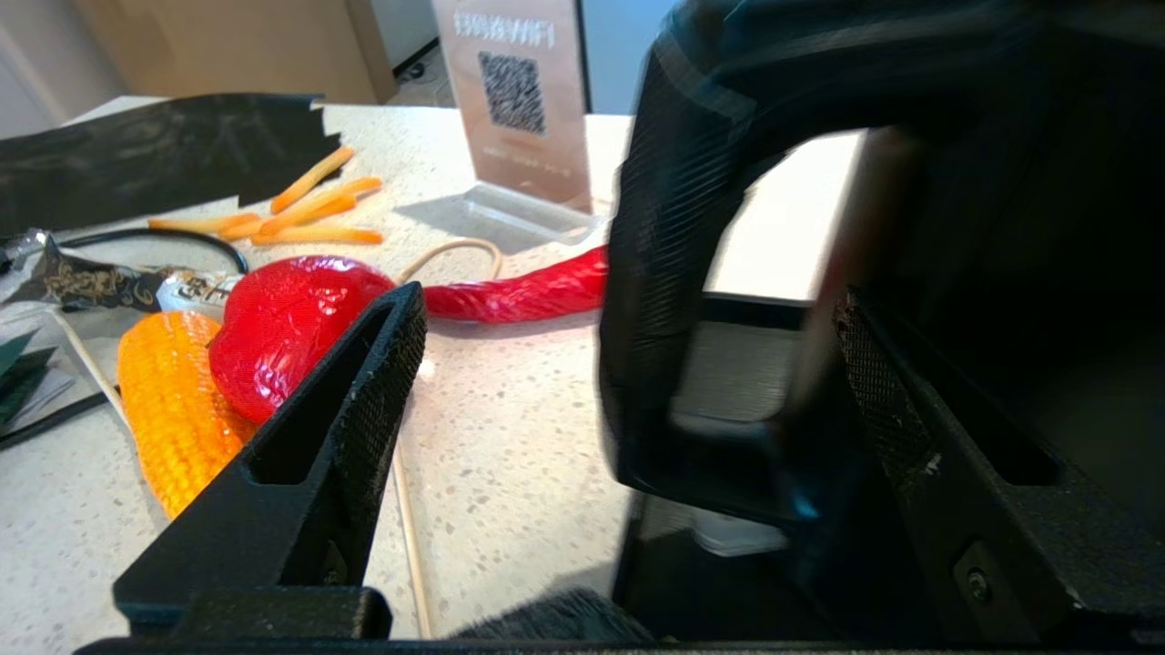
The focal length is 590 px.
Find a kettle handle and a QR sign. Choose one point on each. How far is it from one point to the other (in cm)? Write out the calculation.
Kettle handle: at (770, 74), depth ≈ 8.7 cm
QR sign: at (507, 71), depth ≈ 33.6 cm
Gap across the image ≈ 13.4 cm
Depth gap = 33.6 − 8.7 = 24.9 cm
Straight-line distance = √(gap across the image² + depth gap²) = √(13.4² + 24.9²) = 28.3 cm
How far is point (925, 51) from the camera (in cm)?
8.3
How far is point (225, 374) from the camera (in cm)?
22.6
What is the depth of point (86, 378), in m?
0.31
